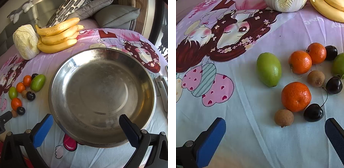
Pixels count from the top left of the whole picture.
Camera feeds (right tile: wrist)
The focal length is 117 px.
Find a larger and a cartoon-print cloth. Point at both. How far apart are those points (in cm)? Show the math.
Larger: at (269, 69), depth ~ 16.4 cm
Cartoon-print cloth: at (294, 145), depth ~ 14.4 cm
Gap across the image ~ 11.0 cm
Depth gap = 16.4 - 14.4 = 2.0 cm
Distance = sqrt(gap across the image**2 + depth gap**2) = sqrt(11.0**2 + 2.0**2) = 11.2 cm
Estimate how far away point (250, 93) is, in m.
0.181
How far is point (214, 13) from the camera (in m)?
0.286
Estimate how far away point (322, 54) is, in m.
0.173
